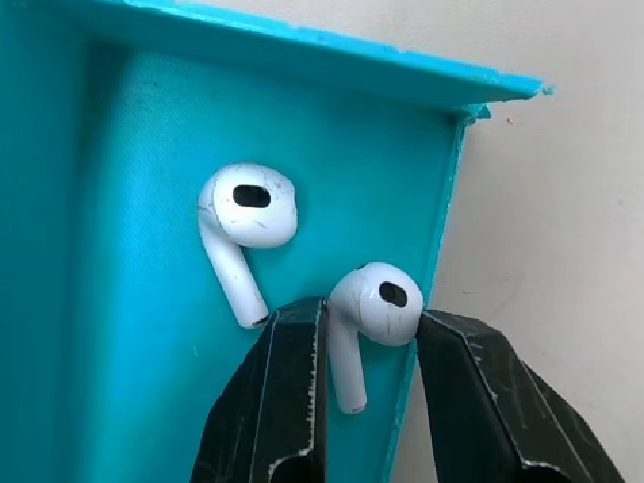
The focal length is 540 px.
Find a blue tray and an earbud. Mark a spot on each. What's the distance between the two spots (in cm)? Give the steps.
Blue tray: pixel (119, 94), depth ≈ 9.7 cm
Earbud: pixel (246, 207), depth ≈ 9.5 cm
Difference in the image plane ≈ 3.2 cm
Depth difference = 9.7 − 9.5 = 0.2 cm
Total distance = √(difference in the image plane² + depth difference²) = √(3.2² + 0.2²) = 3.2 cm
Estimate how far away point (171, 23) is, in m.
0.07
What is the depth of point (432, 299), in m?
0.11
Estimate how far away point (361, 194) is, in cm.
10.6
